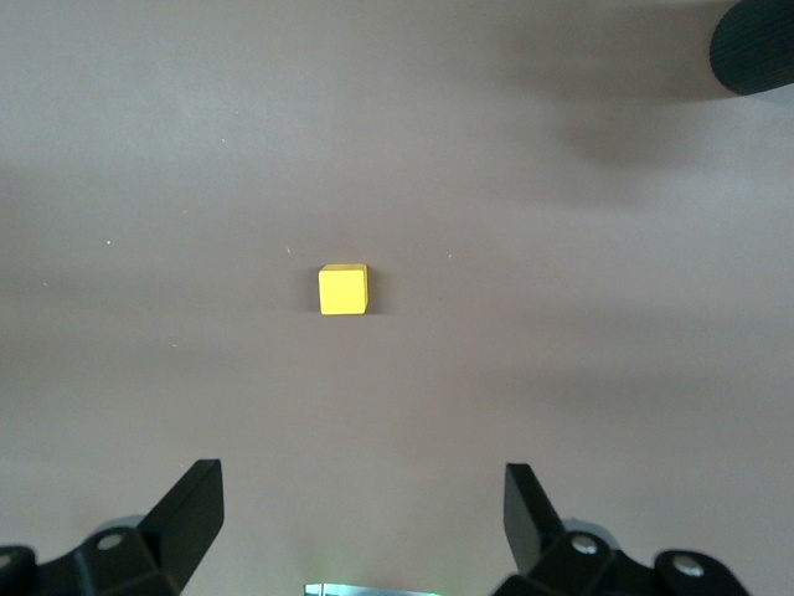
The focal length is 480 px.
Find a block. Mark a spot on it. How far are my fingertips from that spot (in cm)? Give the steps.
Where the fingertips would meet: at (368, 474), depth: about 16.4 cm
Block: at (343, 282), depth: about 52.8 cm
Forward = object depth - fingertip depth = 52.8 - 16.4 = 36.4 cm
Right of the fingertips: about -5.2 cm
Down from the fingertips: about -7.9 cm
Total distance = sqrt(forward^2 + right^2 + down^2) = sqrt(36.4^2 + (-5.2)^2 + (-7.9)^2) = 37.6 cm
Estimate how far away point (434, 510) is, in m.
0.650
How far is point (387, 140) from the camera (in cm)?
54.0
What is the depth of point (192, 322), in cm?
59.9
